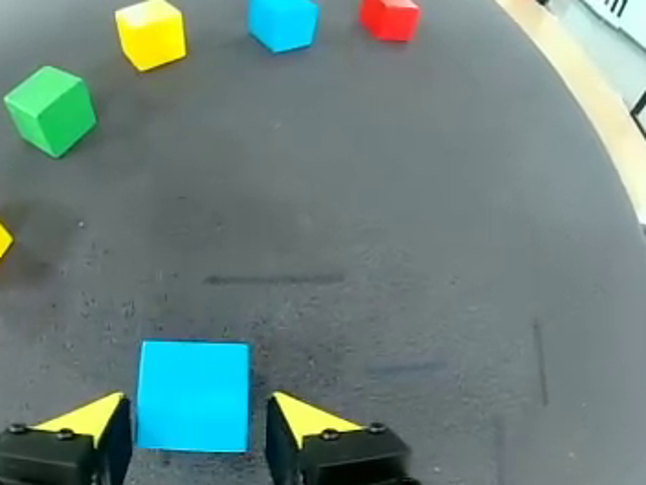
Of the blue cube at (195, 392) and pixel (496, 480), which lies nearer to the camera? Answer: The blue cube at (195, 392)
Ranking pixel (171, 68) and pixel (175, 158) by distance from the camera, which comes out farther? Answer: Pixel (171, 68)
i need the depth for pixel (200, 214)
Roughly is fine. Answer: 152 mm
